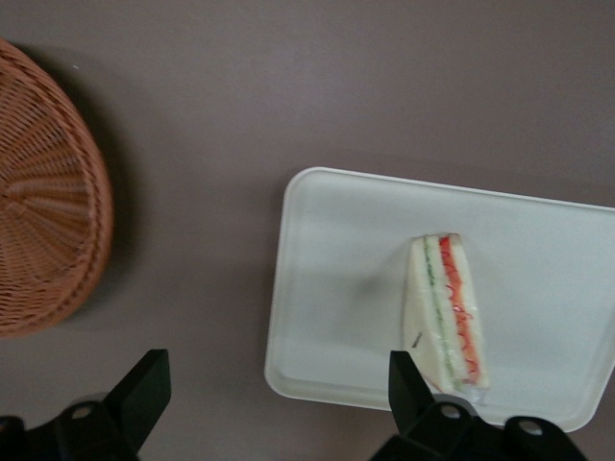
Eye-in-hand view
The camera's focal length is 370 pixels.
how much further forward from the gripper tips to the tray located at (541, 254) ~8.6 in
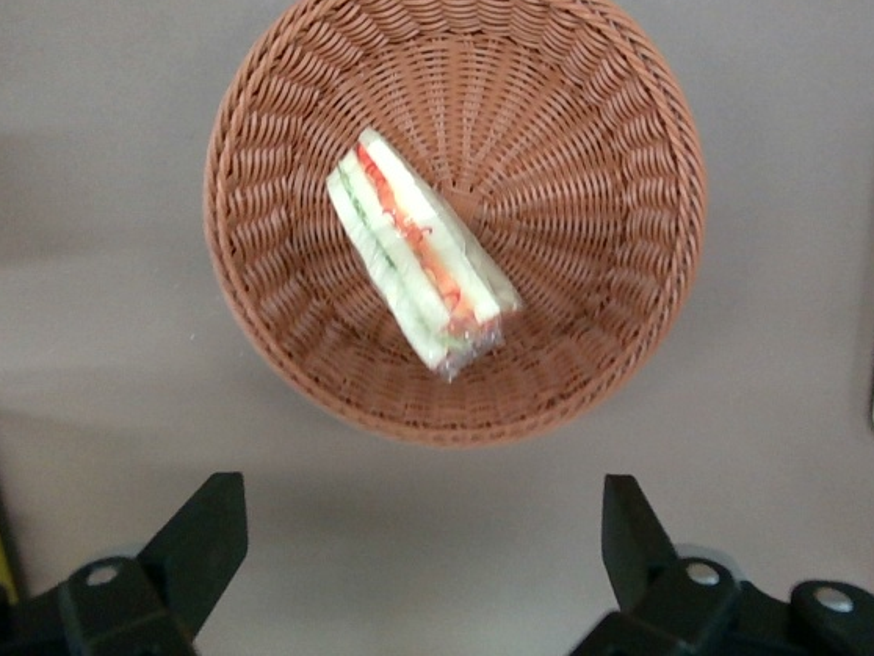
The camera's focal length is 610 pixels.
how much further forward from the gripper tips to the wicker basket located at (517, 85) ~9.2 in
